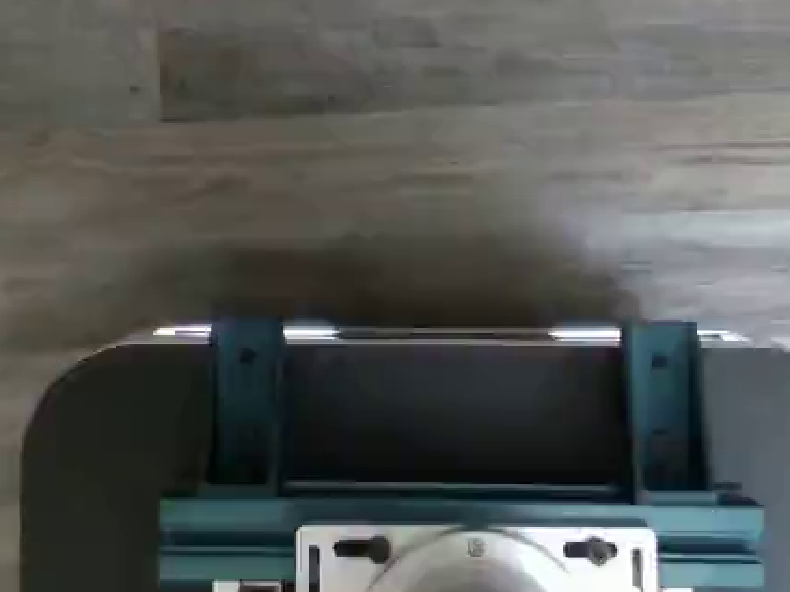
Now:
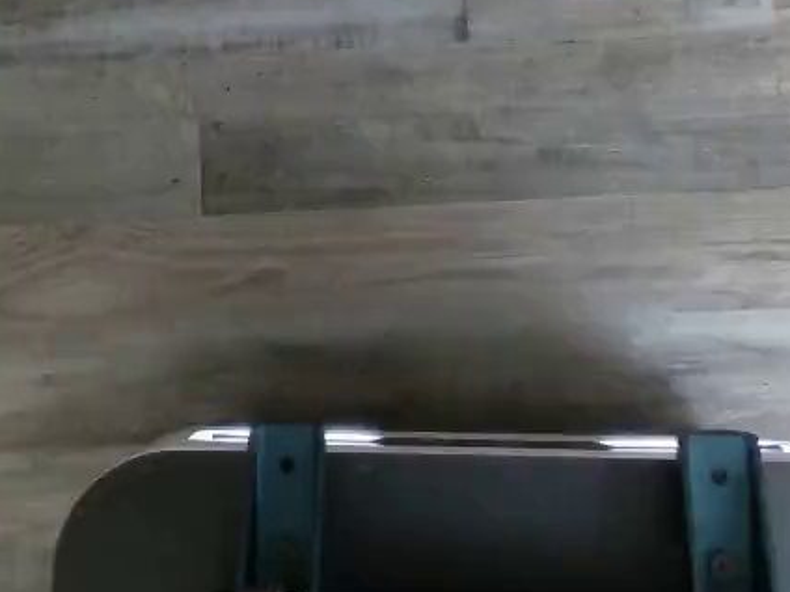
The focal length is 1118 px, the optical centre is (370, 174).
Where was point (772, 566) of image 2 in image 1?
[708, 444]
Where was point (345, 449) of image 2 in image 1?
[304, 342]
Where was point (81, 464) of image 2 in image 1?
[46, 367]
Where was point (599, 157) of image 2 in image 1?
[555, 63]
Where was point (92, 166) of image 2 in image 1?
[51, 74]
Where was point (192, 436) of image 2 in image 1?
[155, 332]
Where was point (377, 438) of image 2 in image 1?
[335, 332]
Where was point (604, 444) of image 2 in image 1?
[552, 334]
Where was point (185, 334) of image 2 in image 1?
[148, 239]
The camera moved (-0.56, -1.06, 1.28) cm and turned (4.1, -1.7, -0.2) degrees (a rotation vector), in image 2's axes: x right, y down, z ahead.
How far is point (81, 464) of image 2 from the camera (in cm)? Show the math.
Same point in image 1: (46, 367)
Lens distortion: small
Corrected for the turn = (46, 367) rotated by (-4.1, 1.7, 0.2) degrees = (76, 448)
Parallax in y = 448 − 464 = -16 px
Pixels from centre = 448 − 174 = 274 px
Depth = (focal length × move down − pixels from centre × move ahead) ÷ parallax = (1118 × (-1.06) − 274 × 1.28) ÷ (-16) = (-1185.08 − 350.72) ÷ (-16) = -1535.8 ÷ (-16) = 96.0 cm
